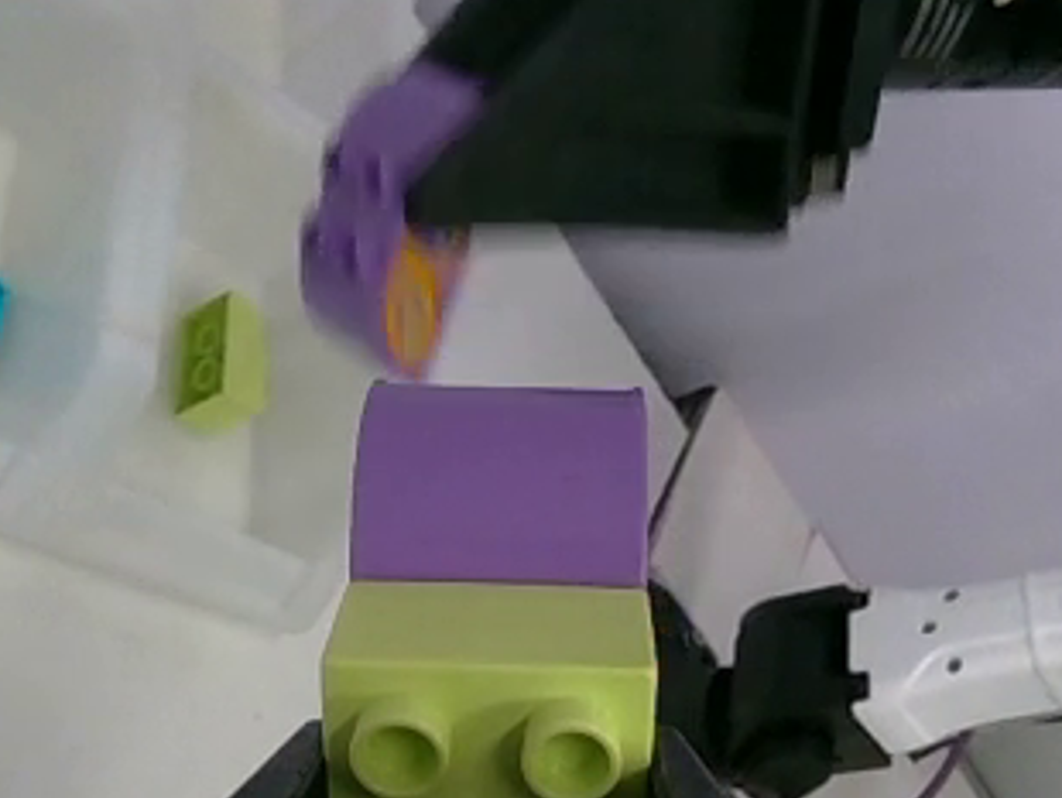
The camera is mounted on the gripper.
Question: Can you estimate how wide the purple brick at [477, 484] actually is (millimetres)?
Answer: Roughly 21 millimetres.

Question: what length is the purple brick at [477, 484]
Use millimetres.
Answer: It measures roughly 31 millimetres.

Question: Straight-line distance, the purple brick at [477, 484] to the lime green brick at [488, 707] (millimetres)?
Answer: Close to 27 millimetres.

